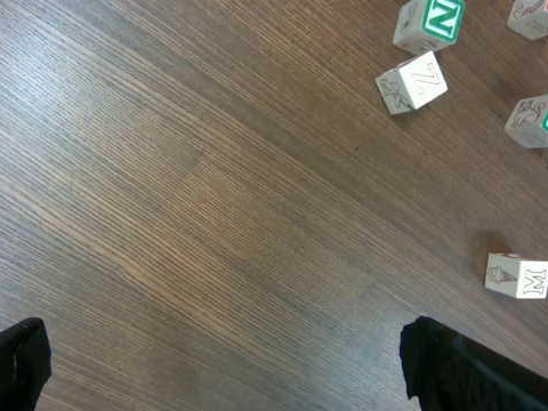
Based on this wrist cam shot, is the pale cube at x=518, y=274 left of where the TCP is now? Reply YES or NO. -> NO.
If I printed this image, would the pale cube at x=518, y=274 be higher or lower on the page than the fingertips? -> Higher.
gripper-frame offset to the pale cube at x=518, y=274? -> Right 22.3cm, down 10.0cm, forward 16.2cm.
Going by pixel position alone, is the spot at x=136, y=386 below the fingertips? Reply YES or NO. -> YES.
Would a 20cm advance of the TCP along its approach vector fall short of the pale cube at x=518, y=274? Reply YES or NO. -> NO.
